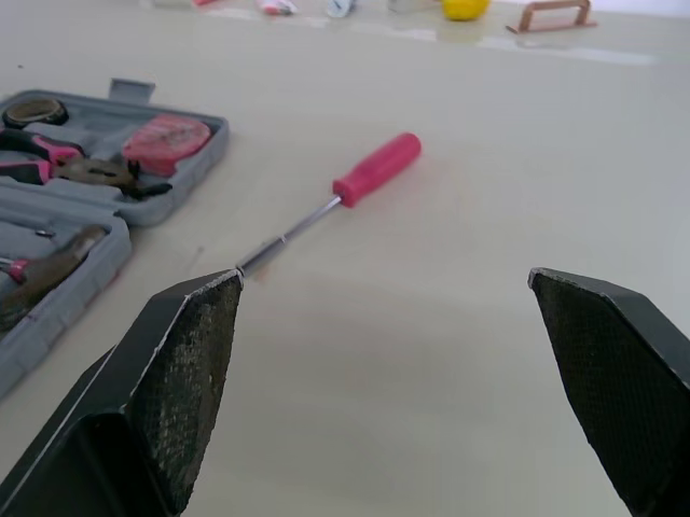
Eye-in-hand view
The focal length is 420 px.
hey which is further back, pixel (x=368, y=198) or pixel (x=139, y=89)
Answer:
Pixel (x=139, y=89)
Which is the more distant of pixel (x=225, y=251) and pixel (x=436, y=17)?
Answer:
Pixel (x=436, y=17)
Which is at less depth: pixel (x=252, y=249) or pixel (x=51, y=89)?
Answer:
Pixel (x=252, y=249)
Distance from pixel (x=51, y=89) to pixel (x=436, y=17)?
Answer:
47.9 centimetres
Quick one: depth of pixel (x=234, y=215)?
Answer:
27.2 centimetres
